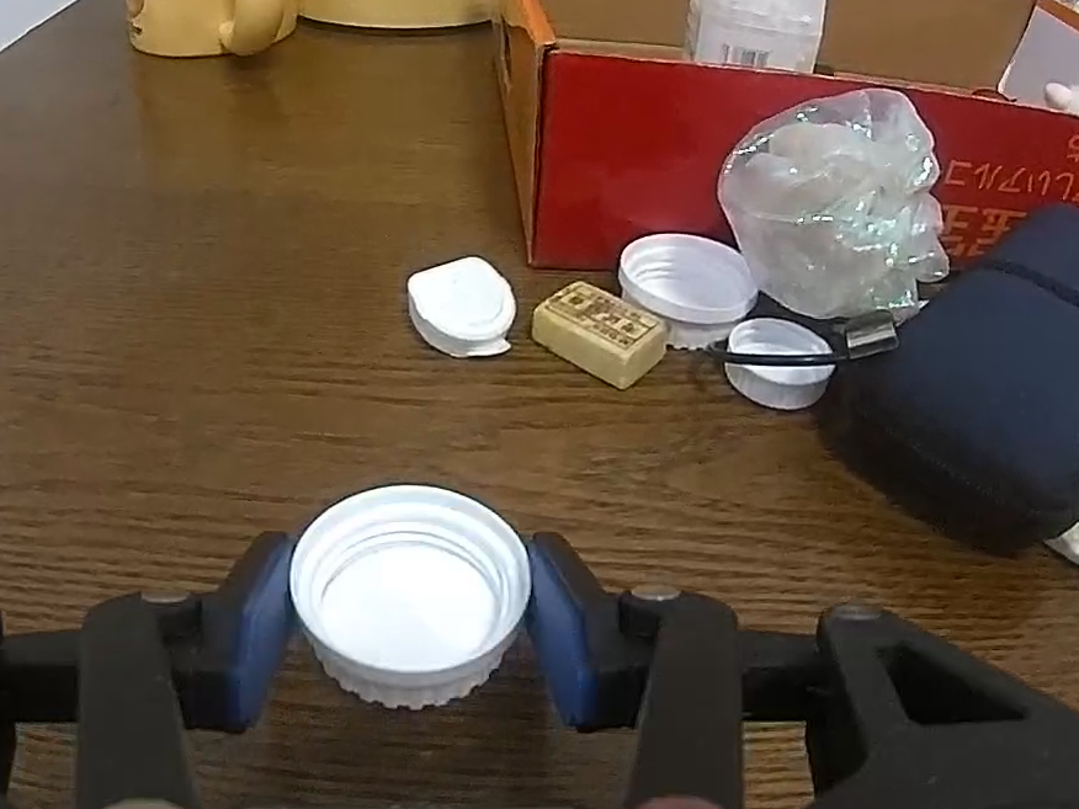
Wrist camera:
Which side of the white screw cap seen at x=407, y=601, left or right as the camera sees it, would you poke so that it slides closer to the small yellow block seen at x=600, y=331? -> Left
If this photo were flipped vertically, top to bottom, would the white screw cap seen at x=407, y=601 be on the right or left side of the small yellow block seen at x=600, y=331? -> Left
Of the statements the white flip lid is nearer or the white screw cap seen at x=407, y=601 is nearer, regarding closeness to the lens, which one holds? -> The white screw cap is nearer
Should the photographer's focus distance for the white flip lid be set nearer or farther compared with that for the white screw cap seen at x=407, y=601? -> Farther
